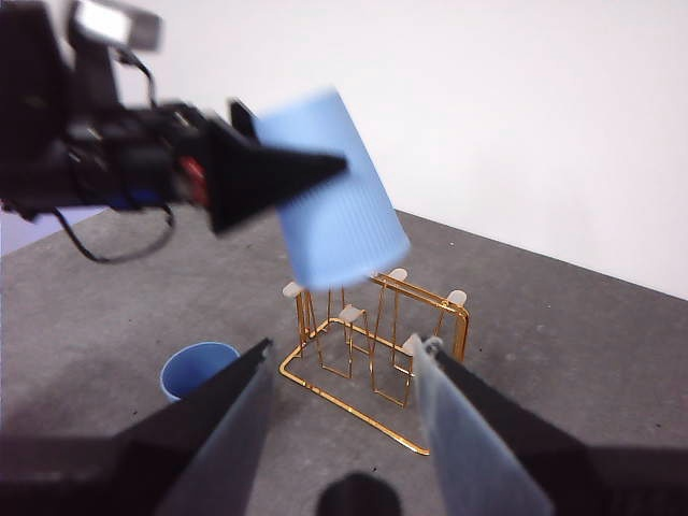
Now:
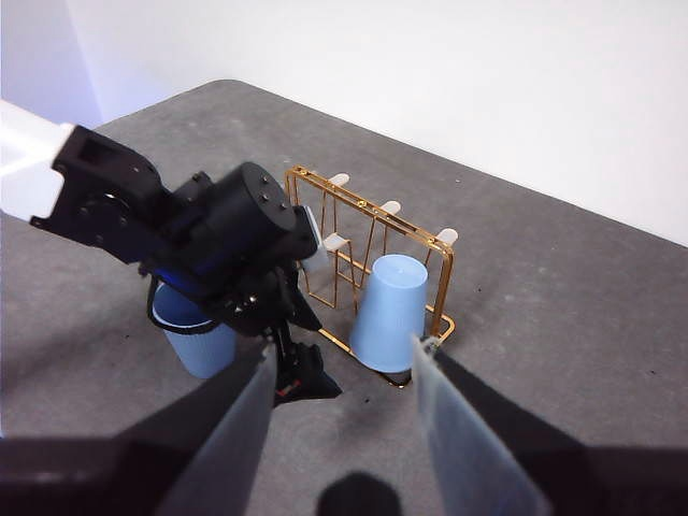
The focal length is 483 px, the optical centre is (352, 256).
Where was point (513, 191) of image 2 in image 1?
[506, 252]
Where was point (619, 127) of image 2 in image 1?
[600, 188]
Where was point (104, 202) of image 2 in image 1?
moved
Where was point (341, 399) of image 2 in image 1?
[349, 466]
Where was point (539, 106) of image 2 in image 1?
[522, 172]
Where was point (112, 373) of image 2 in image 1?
hidden
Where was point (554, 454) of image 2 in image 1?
on the gripper
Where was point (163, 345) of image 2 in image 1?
hidden
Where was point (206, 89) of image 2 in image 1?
hidden
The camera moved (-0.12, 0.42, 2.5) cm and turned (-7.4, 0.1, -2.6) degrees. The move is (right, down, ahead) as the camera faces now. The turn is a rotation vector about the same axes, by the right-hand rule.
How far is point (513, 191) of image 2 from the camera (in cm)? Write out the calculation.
Same point in image 1: (506, 252)
Lens distortion: small
Without the rotation = (506, 252) rotated by (7.4, -0.1, 2.6) degrees = (508, 196)
Parallax in x = 508 − 513 = -5 px, too small to triangulate
Depth by eye ≈ 84.5 cm
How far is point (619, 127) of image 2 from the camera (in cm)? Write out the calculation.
Same point in image 1: (600, 188)
Lens distortion: small
Without the rotation = (600, 188) rotated by (7.4, -0.1, 2.6) degrees = (610, 135)
Parallax in x = 610 − 619 = -9 px, too small to triangulate
Depth by eye ≈ 72.0 cm
